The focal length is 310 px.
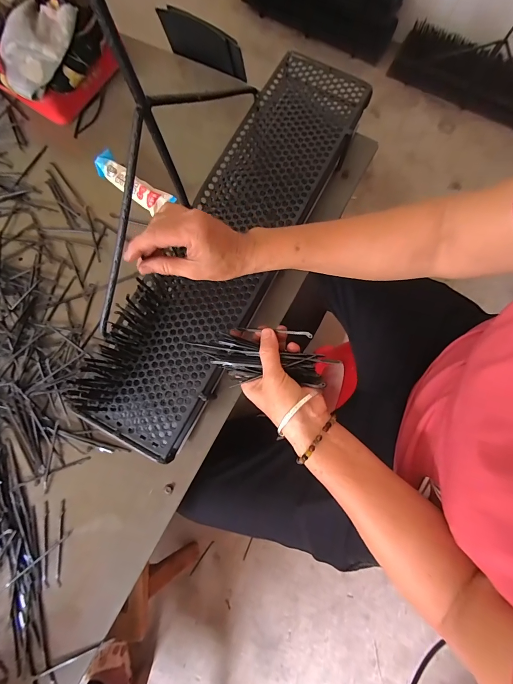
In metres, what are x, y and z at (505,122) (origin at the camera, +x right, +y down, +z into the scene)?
(0.948, -0.837, 1.181)

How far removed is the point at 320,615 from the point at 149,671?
0.50 metres

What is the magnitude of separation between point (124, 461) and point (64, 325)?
0.747 feet

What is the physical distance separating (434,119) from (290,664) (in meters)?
1.90

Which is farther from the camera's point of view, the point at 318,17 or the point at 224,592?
the point at 318,17

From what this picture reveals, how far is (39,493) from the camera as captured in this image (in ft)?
1.47

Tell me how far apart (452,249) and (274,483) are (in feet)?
1.23

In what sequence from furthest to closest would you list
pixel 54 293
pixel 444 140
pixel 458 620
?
1. pixel 444 140
2. pixel 54 293
3. pixel 458 620

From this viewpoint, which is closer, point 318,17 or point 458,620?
point 458,620

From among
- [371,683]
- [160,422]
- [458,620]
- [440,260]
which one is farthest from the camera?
[371,683]

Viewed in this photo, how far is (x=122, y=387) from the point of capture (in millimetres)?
393

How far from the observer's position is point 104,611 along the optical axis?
415 millimetres

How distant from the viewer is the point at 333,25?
1.25 meters

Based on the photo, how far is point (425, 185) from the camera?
1.14 metres

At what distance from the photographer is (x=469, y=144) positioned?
115.9cm

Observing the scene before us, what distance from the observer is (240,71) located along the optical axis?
553mm

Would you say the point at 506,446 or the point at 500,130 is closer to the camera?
the point at 506,446

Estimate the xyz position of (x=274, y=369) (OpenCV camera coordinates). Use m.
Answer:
(0.019, 0.029, 0.324)

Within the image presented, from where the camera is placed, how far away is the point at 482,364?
0.891ft

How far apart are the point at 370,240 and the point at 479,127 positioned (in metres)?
1.32

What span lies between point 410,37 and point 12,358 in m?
1.69

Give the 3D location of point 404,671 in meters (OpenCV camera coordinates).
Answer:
(0.416, 0.923, 0.870)

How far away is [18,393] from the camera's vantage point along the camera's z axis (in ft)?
1.50
